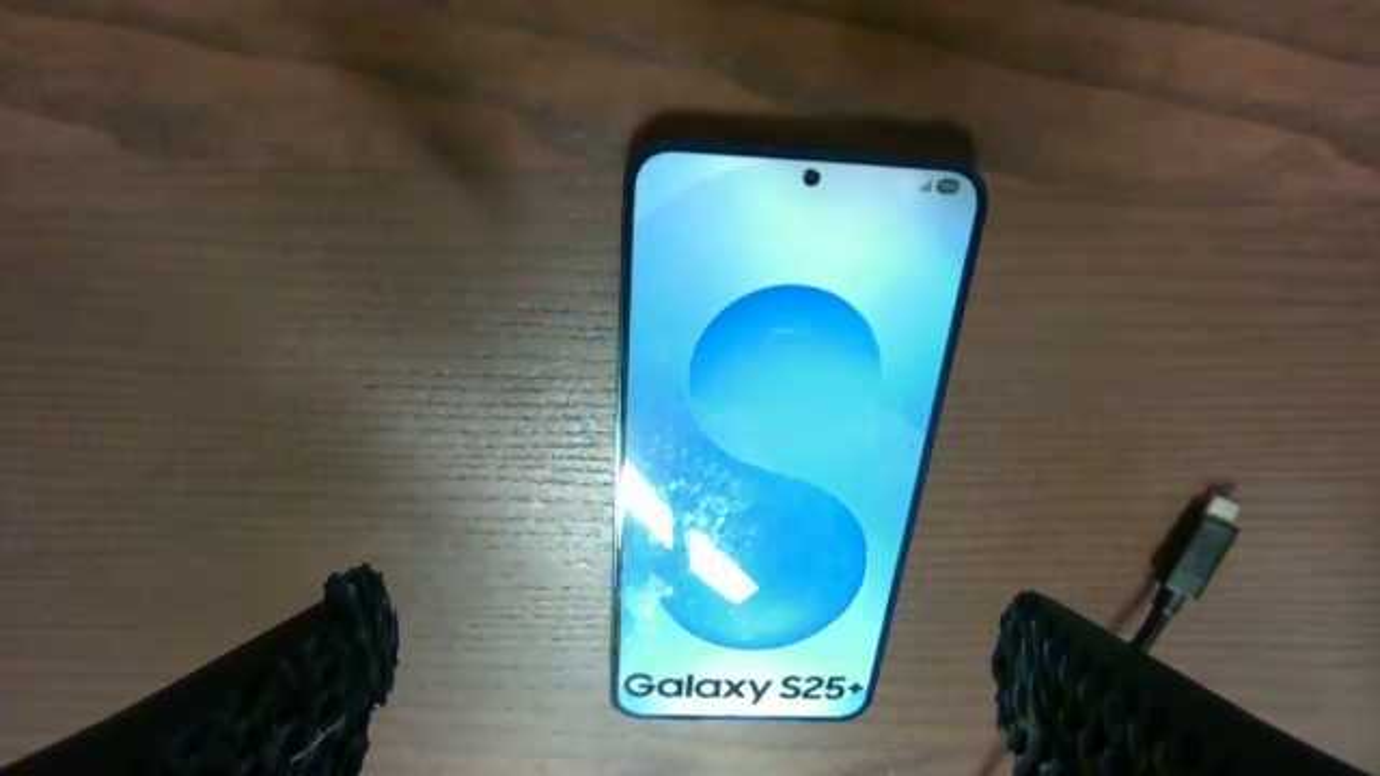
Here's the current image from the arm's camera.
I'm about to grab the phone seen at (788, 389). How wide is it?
74 millimetres
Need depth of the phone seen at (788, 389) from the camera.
160 millimetres
